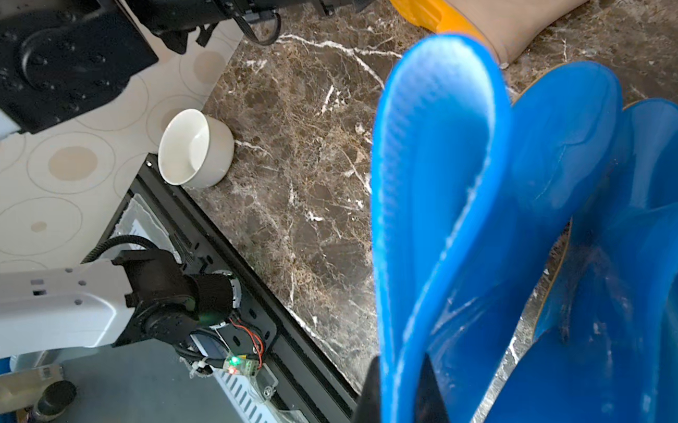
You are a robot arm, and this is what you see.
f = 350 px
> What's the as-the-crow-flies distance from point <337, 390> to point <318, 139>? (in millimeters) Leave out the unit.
291
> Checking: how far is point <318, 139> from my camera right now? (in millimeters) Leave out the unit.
488
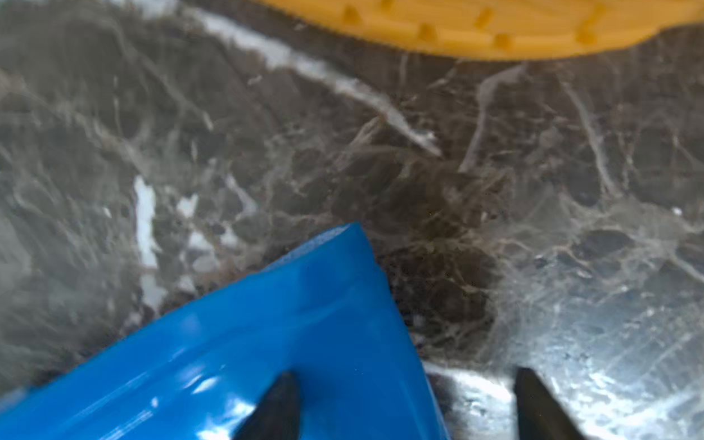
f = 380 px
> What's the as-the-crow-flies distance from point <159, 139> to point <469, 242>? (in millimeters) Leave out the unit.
96
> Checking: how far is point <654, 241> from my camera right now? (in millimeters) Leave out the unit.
95
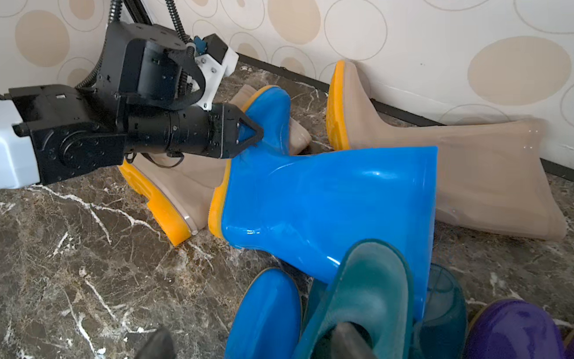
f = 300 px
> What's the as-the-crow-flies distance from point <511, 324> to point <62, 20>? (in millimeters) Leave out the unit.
878
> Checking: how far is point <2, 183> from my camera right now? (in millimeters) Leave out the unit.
201
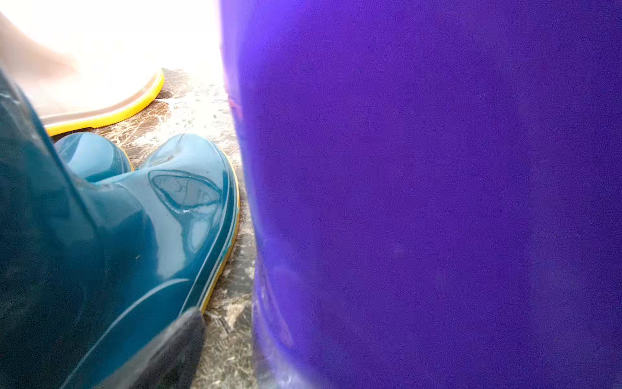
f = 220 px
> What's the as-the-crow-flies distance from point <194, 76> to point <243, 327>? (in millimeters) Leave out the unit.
368
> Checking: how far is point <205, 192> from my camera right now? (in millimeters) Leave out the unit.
171
